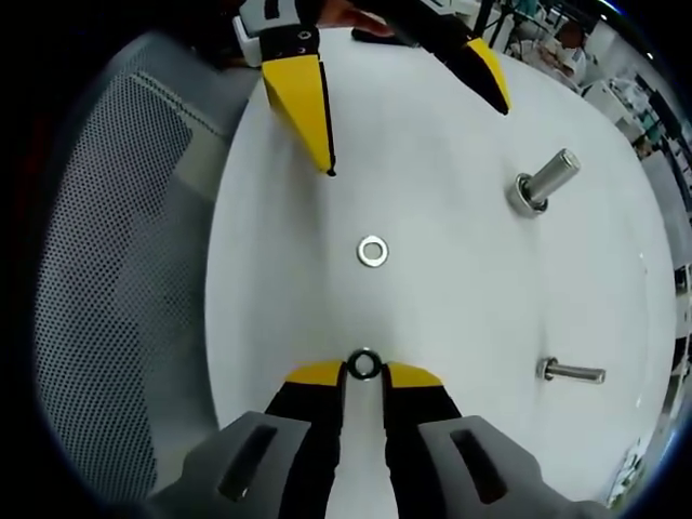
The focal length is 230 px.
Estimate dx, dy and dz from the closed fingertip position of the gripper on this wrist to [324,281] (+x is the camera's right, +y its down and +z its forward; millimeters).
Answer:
(-21, -51, 7)

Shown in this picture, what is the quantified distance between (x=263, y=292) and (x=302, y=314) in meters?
0.028

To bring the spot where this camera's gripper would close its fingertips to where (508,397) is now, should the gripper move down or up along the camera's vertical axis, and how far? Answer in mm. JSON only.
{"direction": "down", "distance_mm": 30}

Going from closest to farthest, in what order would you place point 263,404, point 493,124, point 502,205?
point 263,404, point 502,205, point 493,124

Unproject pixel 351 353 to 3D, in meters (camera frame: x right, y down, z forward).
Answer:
(-0.002, 0.050, 0.123)

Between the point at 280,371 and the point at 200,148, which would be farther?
the point at 200,148

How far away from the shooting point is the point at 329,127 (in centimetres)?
7.4

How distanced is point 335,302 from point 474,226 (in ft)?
0.344

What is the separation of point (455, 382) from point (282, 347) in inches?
4.19

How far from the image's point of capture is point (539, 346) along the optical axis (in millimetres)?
119

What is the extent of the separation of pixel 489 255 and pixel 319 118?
131 millimetres

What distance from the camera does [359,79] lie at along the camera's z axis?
183mm

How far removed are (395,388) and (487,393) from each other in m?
0.087

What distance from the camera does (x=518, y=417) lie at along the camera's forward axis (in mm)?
106

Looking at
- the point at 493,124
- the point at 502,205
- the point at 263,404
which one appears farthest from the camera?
the point at 493,124

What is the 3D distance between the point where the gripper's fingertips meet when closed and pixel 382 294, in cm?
4.6

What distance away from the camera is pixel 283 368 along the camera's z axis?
4.74 inches

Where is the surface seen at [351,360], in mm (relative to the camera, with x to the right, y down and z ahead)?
(-2, 54, 121)

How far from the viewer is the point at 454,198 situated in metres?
0.146

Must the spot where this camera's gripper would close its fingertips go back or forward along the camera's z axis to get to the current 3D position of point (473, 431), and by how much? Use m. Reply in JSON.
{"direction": "back", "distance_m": 0.077}

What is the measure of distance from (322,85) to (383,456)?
19.2 cm

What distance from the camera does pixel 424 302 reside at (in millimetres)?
129

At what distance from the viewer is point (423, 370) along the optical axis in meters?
0.090

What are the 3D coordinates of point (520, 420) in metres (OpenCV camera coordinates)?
(0.123, 0.116, 0.105)

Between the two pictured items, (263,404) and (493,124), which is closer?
(263,404)

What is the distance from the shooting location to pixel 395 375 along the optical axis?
0.290 ft

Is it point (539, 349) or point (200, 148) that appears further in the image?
point (200, 148)
